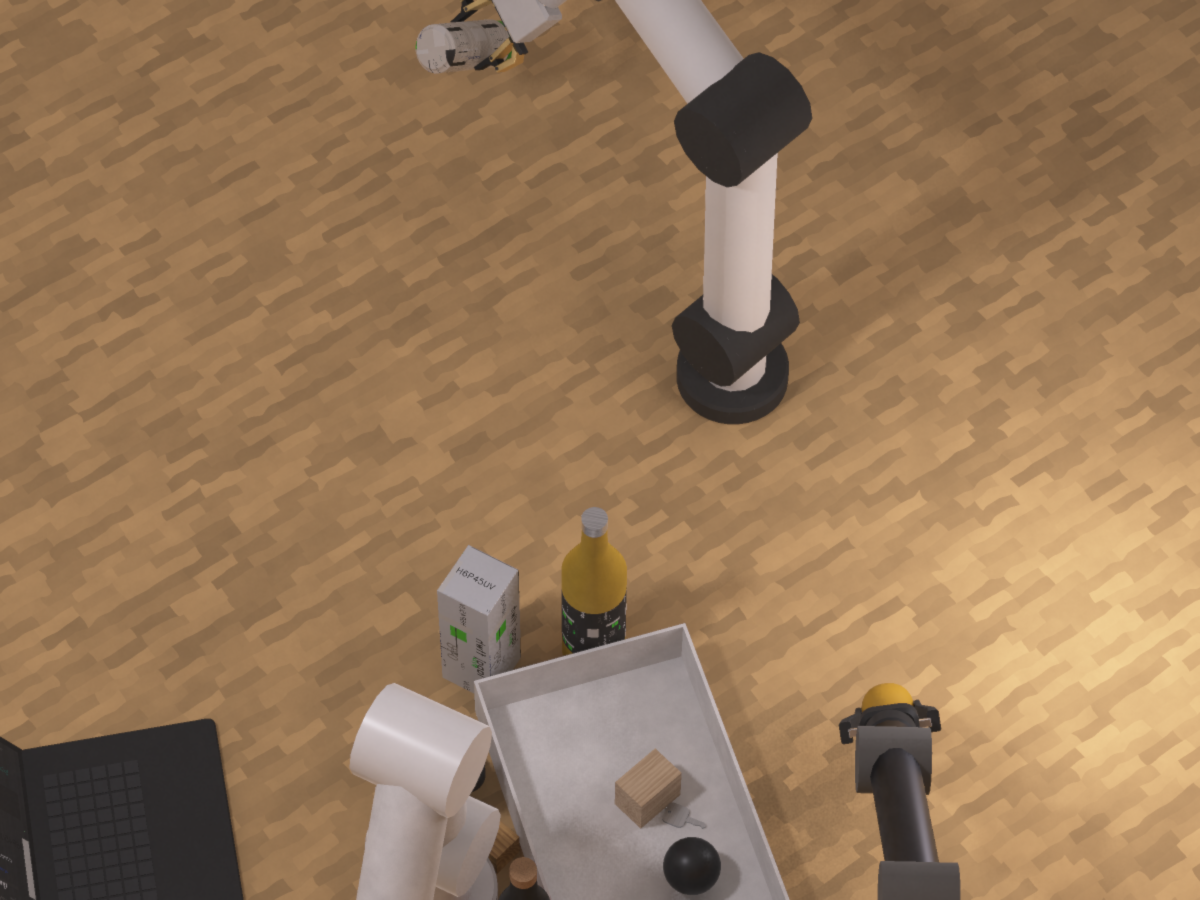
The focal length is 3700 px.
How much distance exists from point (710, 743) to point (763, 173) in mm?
677

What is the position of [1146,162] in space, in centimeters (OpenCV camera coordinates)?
(71.2, -37.5, 481.9)

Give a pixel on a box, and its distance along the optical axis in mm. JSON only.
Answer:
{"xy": [479, 619], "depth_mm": 4231}

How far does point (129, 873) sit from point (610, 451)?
0.805m

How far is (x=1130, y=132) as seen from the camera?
15.896 ft

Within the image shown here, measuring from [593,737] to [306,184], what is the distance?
0.890 metres

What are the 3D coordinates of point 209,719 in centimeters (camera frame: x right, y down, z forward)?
(-46.1, 31.8, 436.0)

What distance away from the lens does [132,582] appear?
4.473 meters

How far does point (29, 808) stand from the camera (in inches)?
169.16

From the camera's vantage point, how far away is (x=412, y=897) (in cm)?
390.7

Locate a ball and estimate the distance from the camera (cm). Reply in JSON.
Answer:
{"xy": [692, 866], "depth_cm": 420.2}

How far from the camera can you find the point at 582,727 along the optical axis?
4.368 metres

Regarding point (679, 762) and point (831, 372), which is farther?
point (831, 372)

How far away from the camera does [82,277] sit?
471.2 cm

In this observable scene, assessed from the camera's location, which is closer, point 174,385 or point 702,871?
point 702,871

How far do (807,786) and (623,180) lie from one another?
904mm

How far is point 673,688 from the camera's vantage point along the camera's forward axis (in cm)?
439.6

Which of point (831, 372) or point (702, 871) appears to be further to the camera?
point (831, 372)

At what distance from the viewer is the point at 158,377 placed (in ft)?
15.196
